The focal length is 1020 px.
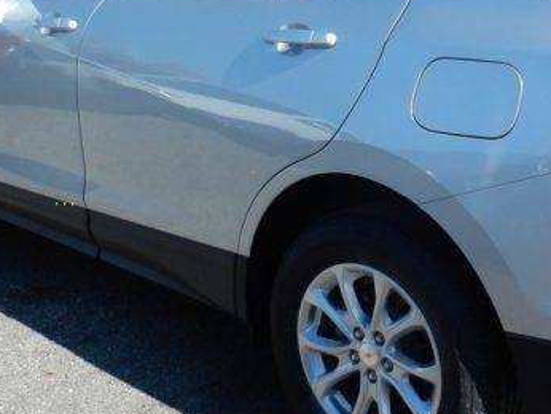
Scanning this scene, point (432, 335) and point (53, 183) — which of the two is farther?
point (53, 183)

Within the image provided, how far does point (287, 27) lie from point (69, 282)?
1.99 meters

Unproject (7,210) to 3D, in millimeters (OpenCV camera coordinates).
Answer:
(-1076, 10, 4264)

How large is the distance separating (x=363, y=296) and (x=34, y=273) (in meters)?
2.14

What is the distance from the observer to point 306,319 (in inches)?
120

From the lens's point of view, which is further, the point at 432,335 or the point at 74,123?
the point at 74,123

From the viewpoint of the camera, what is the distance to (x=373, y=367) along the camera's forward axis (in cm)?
288

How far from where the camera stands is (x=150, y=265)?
3.60m

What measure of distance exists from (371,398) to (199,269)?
30.3 inches

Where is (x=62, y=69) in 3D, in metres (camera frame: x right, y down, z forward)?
(-0.76, -0.50, 3.72)

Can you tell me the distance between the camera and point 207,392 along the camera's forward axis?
356 centimetres

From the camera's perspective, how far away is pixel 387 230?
272 cm

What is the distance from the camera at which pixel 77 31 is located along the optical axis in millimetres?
3669

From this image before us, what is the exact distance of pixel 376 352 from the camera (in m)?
2.85

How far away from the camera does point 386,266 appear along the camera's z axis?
2.72m

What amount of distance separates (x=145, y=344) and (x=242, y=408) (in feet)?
2.04

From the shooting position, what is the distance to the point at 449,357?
8.63 ft

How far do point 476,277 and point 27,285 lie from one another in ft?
7.94

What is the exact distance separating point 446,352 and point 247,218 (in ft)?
2.61

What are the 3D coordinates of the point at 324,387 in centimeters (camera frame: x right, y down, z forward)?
(15, 52, 303)
